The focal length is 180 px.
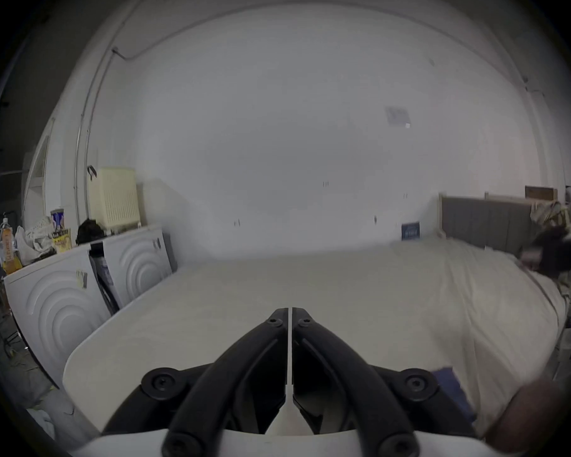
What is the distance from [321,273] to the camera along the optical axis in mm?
841

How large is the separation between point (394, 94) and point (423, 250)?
1.229 m

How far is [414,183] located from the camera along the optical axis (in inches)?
43.84

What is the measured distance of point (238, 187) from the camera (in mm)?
1216

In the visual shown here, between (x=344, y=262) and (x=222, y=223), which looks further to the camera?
(x=222, y=223)

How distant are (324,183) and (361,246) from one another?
521mm

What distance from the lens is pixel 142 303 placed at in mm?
622

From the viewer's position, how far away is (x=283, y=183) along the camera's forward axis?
1189mm

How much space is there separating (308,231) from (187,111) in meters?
1.393

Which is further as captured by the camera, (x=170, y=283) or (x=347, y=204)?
(x=347, y=204)

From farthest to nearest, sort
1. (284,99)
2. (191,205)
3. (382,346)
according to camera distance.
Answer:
1. (191,205)
2. (284,99)
3. (382,346)

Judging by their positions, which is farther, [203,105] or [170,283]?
[203,105]

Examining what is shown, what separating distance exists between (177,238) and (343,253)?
4.199 feet

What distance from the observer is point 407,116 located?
1030 millimetres

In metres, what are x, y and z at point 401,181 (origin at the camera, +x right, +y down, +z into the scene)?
(0.854, -0.349, 1.121)

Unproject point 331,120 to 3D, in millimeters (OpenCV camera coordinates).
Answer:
(324, -765, 1095)

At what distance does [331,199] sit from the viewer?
1.182 meters

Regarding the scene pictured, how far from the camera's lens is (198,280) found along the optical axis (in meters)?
0.879

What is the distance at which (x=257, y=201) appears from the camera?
1.221 metres

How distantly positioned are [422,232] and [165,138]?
2272 mm

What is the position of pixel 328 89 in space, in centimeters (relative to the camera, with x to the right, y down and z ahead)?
(31.7, -104.2, 105.4)

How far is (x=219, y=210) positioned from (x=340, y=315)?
1.078 meters

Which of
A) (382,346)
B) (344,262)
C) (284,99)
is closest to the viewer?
(382,346)
